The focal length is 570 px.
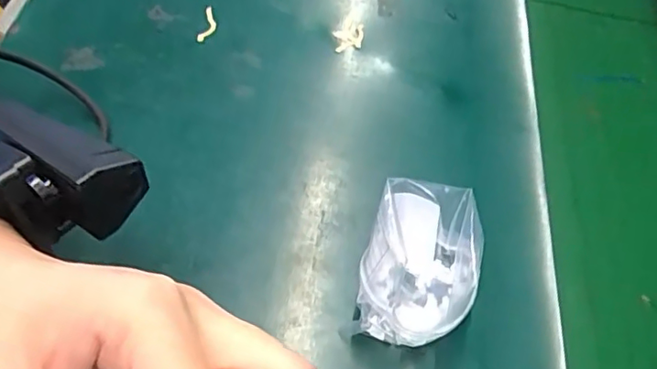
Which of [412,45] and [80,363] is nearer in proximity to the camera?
[80,363]

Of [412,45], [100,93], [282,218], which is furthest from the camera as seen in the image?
[412,45]

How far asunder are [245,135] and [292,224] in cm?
7.1

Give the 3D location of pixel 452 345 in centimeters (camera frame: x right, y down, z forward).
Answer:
(6.3, 8.2, 27.8)

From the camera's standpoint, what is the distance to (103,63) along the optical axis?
1.266 ft

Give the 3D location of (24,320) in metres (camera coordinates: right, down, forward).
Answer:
(-0.085, 0.038, 0.159)

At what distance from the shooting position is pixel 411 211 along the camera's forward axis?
0.929ft

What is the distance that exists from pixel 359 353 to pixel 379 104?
0.577 feet

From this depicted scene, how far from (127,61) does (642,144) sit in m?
0.366

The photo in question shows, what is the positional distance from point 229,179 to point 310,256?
0.069 meters

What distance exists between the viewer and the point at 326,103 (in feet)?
1.255

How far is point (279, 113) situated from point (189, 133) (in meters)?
0.057

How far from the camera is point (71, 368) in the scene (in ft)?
0.501

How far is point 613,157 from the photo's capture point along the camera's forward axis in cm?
40.4

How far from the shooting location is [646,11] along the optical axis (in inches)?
19.21

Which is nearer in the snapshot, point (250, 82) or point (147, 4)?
point (250, 82)

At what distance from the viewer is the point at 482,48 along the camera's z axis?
0.410m

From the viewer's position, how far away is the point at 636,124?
0.417 metres

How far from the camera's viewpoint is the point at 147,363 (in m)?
0.145

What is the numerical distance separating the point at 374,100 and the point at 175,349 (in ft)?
0.875

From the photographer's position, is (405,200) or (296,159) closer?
(405,200)

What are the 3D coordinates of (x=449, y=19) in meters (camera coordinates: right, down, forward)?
(0.091, -0.122, 0.432)

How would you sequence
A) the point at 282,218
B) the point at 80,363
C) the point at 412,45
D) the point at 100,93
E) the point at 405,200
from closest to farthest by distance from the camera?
the point at 80,363 < the point at 405,200 < the point at 282,218 < the point at 100,93 < the point at 412,45
